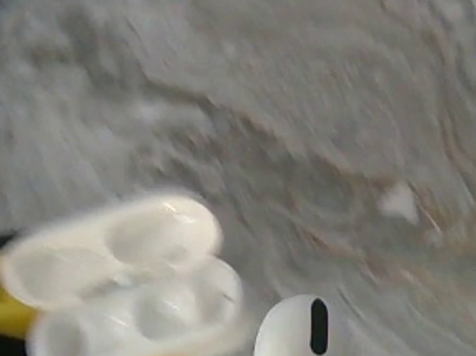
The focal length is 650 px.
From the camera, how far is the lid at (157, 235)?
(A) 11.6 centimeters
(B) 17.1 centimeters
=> (B) 17.1 centimeters
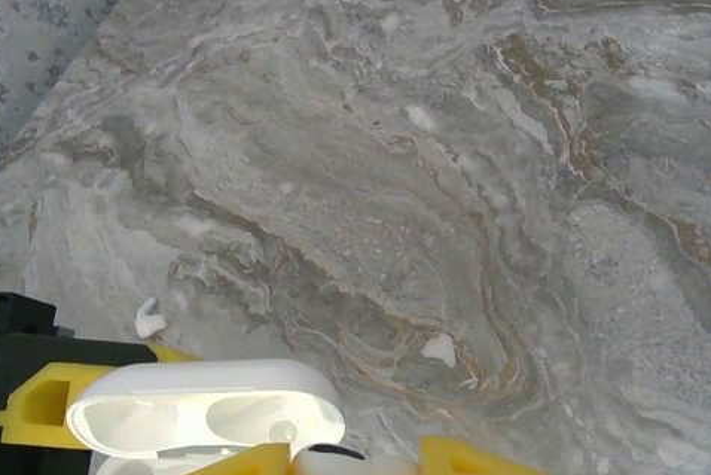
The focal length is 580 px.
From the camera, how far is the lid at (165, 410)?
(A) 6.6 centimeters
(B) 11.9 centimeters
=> (B) 11.9 centimeters
